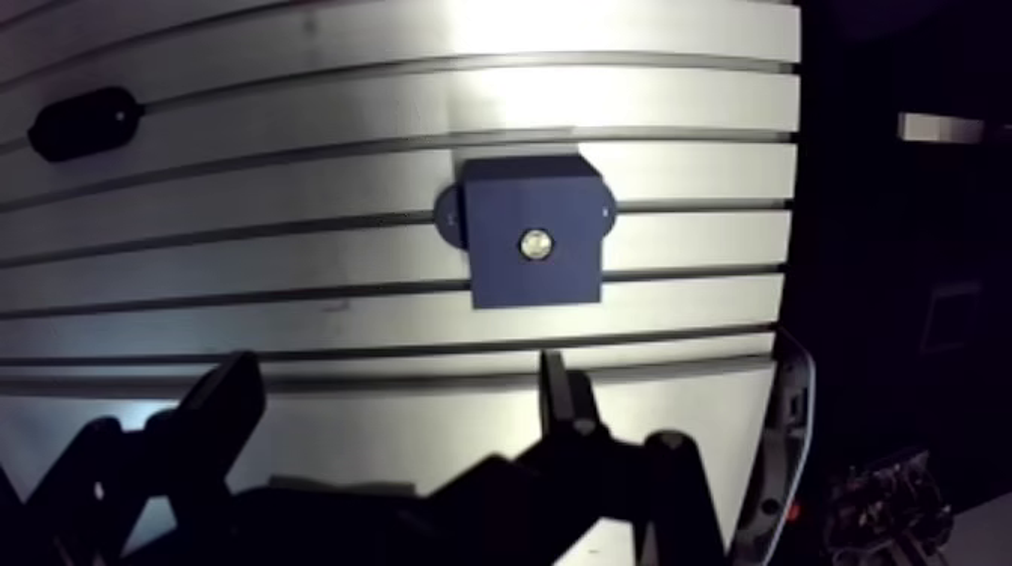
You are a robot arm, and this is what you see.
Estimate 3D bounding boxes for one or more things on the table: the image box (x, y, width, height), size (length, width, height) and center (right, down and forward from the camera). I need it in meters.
1. black oval object: [29, 87, 114, 76]; [0.112, 0.044, 0.019]; [-0.306, -0.119, 0.327] m

